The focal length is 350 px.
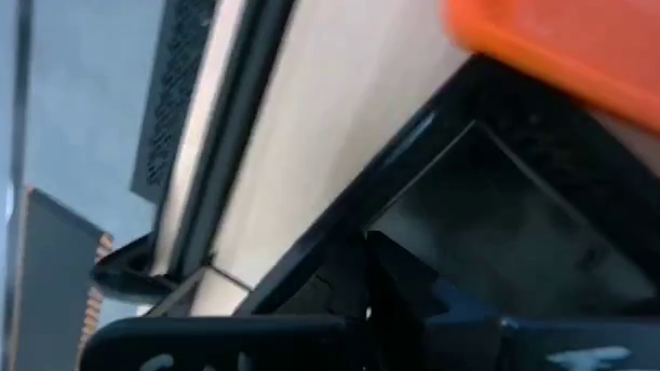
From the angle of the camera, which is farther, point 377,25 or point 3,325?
point 3,325

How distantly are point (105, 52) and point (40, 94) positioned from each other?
0.442m

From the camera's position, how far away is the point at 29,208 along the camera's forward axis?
5.704 ft

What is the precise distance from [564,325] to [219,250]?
0.749 ft

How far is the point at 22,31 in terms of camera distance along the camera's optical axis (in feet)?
4.606

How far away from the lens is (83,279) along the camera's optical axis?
5.810 feet

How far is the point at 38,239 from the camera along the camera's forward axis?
70.50 inches

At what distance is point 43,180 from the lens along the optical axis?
164.0 cm

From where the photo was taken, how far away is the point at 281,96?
18.9 centimetres

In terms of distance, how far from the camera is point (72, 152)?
152.4 cm

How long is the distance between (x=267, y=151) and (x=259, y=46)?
57 millimetres

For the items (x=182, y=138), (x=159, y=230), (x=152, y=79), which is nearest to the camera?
(x=182, y=138)

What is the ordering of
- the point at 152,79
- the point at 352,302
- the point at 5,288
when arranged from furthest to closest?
the point at 5,288
the point at 152,79
the point at 352,302

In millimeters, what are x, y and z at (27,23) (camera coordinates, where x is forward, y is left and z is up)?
(1384, 1201, 645)

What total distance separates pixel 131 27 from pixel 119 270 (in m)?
1.280

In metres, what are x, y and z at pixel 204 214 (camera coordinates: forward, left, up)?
(0.235, 0.084, -0.019)

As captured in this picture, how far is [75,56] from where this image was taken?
1.357 metres

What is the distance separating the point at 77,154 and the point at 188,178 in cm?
164.1

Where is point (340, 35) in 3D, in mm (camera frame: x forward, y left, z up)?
(166, -5, 72)

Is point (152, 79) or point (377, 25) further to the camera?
point (152, 79)

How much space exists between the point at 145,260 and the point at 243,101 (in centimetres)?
16.0

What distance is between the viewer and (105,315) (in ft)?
5.953

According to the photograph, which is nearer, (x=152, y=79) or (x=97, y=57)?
(x=152, y=79)
